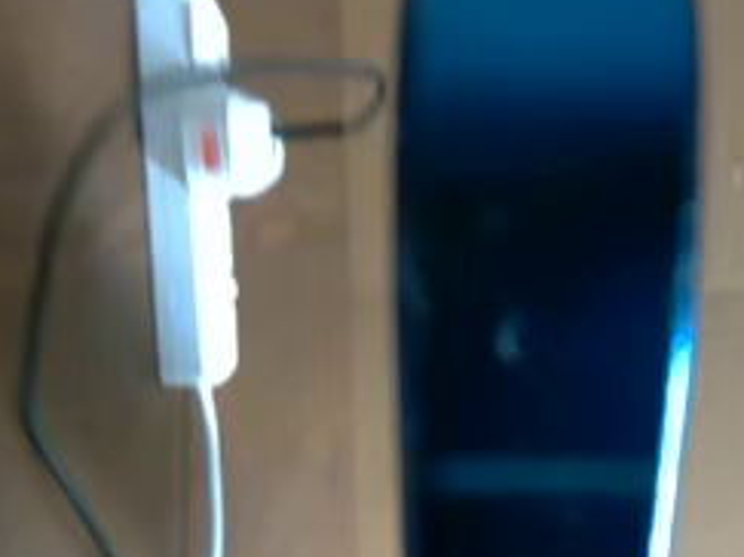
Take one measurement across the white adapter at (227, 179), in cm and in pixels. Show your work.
True size ≈ 6.6 cm
Opposite edges: (148, 184), (279, 176)
Size in pixels = √((279 - 148)² + (184 - 176)²) = 131 px
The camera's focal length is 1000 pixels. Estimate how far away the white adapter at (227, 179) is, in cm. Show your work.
Depth = focal length × true size / size in pixels = 1000 × 6.6 / 131 = 50.4 cm
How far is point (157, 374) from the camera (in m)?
0.52
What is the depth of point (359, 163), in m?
0.95
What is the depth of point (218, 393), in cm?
61.4
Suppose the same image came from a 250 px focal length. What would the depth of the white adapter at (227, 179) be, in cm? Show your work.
Depth = focal length × true size / size in pixels = 250 × 6.6 / 131 = 12.6 cm
